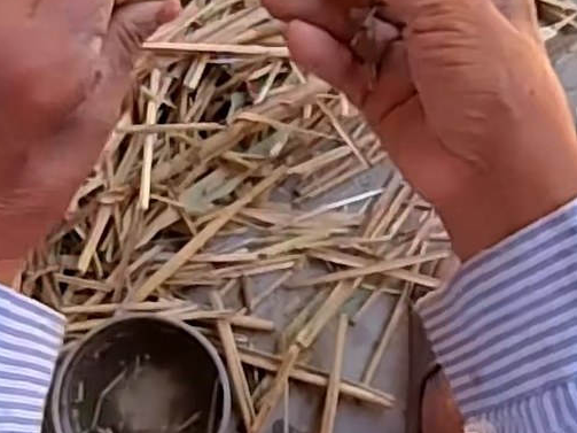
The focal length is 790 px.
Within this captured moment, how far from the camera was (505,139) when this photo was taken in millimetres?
283

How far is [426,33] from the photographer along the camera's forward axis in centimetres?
29.4

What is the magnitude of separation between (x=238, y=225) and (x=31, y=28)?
1.909ft

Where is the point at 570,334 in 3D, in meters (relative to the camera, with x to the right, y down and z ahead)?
(0.102, 0.043, 0.290)

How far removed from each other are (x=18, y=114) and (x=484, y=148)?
164 mm

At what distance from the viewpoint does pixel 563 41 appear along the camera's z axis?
2.927 ft

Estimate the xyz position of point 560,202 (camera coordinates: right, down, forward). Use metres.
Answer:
(0.096, -0.005, 0.284)

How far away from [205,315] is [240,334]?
4.3cm

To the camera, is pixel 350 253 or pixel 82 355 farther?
pixel 350 253

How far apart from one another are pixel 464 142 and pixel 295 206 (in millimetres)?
552

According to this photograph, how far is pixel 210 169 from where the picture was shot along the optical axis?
2.629 feet

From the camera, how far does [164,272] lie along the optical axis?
0.792 metres

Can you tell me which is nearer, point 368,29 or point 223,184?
point 368,29

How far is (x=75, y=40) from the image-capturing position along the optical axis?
26.2 cm

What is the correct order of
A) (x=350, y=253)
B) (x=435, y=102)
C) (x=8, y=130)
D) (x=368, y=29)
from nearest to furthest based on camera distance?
(x=8, y=130)
(x=435, y=102)
(x=368, y=29)
(x=350, y=253)

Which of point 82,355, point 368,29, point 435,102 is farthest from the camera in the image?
point 82,355

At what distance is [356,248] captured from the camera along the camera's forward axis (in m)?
0.824

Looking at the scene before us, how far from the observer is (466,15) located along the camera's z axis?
28.4 cm

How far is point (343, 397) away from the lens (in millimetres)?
811

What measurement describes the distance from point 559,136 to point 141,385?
587mm

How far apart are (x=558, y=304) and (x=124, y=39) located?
0.628 feet

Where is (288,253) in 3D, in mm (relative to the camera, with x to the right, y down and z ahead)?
(0, 39, 827)

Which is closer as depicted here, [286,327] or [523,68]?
[523,68]
